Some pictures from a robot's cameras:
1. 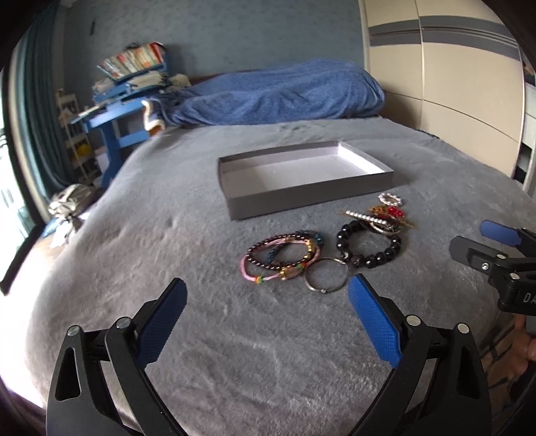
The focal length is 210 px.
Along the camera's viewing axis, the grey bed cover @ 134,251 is 243 mm out.
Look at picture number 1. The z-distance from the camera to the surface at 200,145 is 654 mm.
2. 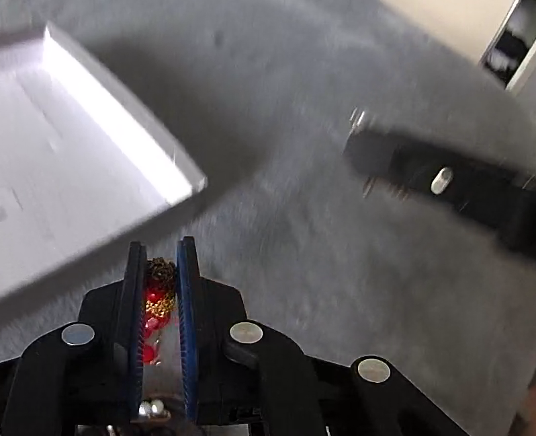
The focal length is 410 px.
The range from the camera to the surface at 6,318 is 152 mm.
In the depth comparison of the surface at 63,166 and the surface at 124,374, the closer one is the surface at 124,374.
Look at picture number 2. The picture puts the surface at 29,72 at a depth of 258 mm.
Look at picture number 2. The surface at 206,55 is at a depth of 366 mm.
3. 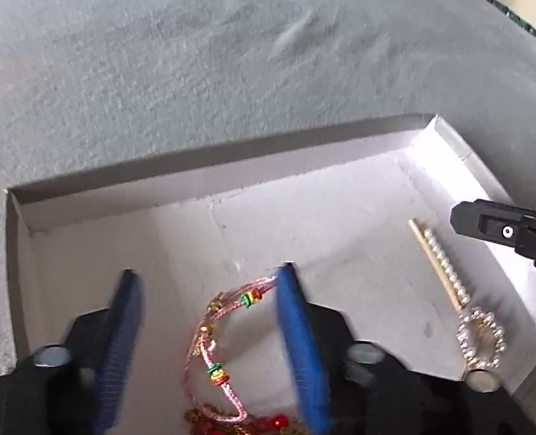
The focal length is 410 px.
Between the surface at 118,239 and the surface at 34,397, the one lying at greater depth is the surface at 118,239.
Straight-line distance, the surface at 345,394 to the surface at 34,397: 57 mm.
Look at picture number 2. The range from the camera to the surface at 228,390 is 73 mm.
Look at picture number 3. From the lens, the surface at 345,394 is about 71 mm away.
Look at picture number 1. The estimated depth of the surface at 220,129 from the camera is 870 mm.
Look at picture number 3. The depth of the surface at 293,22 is 403 mm.
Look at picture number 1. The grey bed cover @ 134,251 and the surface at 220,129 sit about 784 mm from each other.
